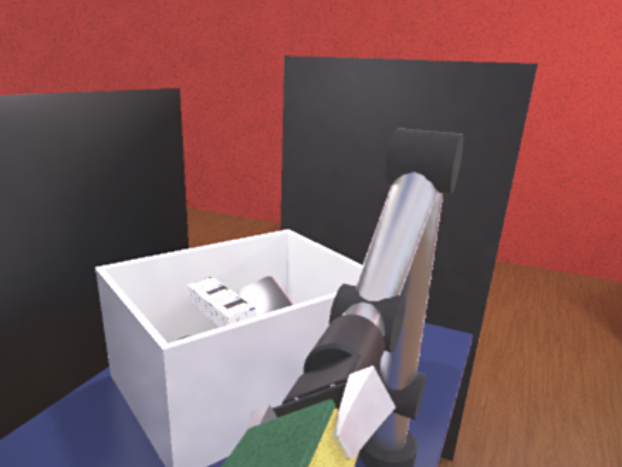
viewer distance to the box at (220, 303)	76 centimetres
viewer distance to the point at (404, 227)	52 centimetres
viewer distance to the point at (286, 278)	106 centimetres
viewer distance to the point at (196, 317)	94 centimetres
viewer distance to the point at (293, 378)	74 centimetres
viewer distance to the point at (338, 240)	145 centimetres
which nearer the point at (249, 452) vs the point at (199, 321)	the point at (249, 452)
